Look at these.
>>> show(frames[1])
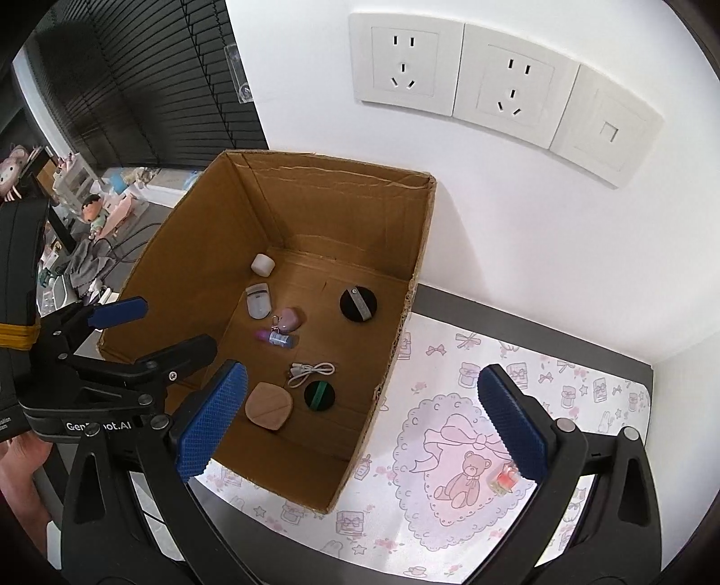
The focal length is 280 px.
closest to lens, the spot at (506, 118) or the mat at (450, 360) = the spot at (506, 118)
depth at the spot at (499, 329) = 398 mm
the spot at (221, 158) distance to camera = 301 mm
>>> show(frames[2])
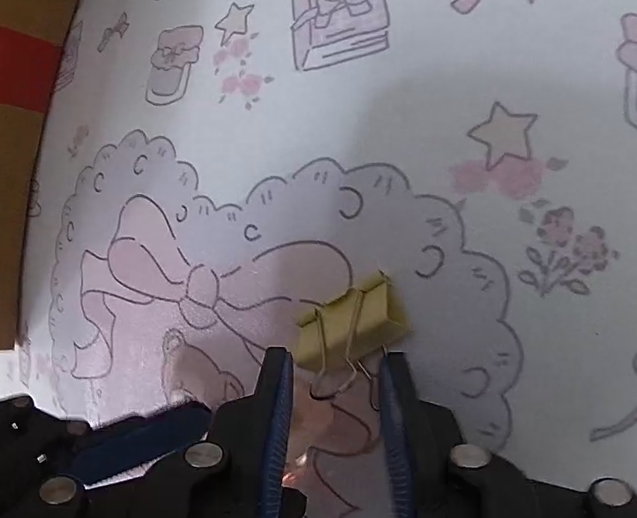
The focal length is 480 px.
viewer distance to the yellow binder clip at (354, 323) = 133 mm
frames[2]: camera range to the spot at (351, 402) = 142 mm
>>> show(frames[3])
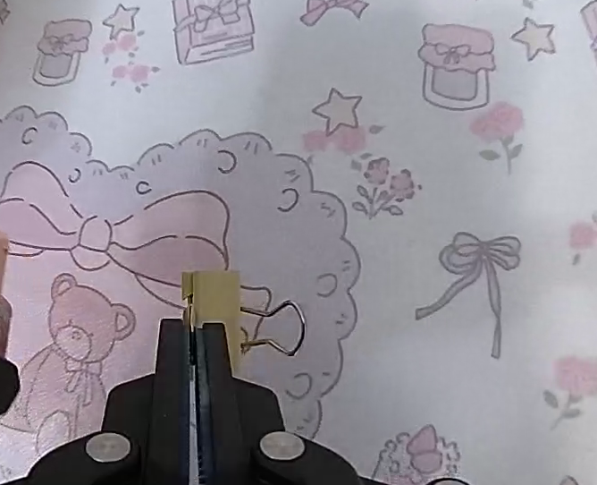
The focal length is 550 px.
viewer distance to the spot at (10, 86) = 249 mm
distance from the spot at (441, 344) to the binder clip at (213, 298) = 95 mm
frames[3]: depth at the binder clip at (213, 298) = 149 mm
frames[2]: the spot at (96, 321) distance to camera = 210 mm
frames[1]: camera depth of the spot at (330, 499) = 131 mm
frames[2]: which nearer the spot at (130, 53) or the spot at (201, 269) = the spot at (201, 269)
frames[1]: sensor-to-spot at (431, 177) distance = 248 mm
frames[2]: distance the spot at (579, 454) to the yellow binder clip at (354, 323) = 74 mm
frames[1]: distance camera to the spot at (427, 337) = 401 mm
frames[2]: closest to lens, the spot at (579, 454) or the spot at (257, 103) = the spot at (579, 454)
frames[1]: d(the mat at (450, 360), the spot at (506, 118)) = 324 mm
